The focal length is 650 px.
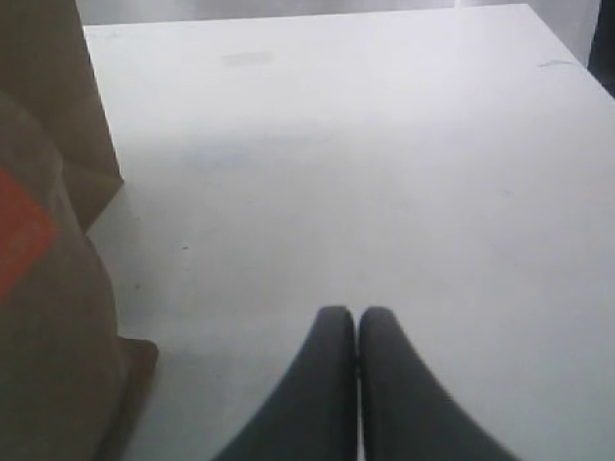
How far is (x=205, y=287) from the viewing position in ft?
1.276

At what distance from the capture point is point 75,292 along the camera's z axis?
26.9cm

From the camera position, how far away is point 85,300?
0.277 meters

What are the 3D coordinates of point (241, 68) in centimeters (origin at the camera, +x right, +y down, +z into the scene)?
(-6.4, -15.7, 63.0)

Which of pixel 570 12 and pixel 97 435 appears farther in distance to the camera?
pixel 570 12

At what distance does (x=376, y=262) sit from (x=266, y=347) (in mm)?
90

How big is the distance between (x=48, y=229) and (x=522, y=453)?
219 mm

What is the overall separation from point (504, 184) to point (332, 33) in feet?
1.038

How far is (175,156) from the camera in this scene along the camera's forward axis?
1.659ft

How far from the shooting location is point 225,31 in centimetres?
71.1

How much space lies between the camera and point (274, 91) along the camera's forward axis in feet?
1.931

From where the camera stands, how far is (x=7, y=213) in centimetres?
23.2

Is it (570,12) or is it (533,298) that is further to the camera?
(570,12)

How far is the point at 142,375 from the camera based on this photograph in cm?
34.0

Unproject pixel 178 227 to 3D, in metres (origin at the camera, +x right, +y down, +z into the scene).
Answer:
(-0.084, -0.002, 0.435)

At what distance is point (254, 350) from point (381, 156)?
20.5cm

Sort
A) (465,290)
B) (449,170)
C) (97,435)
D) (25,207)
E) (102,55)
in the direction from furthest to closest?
(102,55) → (449,170) → (465,290) → (97,435) → (25,207)

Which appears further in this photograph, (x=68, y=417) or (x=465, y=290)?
(x=465, y=290)

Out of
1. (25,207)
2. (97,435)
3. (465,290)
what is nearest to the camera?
(25,207)

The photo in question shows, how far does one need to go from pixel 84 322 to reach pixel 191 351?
8.3 centimetres

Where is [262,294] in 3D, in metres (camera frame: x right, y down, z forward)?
(-0.026, 0.036, 0.382)

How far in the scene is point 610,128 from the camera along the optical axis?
514 millimetres

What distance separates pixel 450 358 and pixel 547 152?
0.748 ft
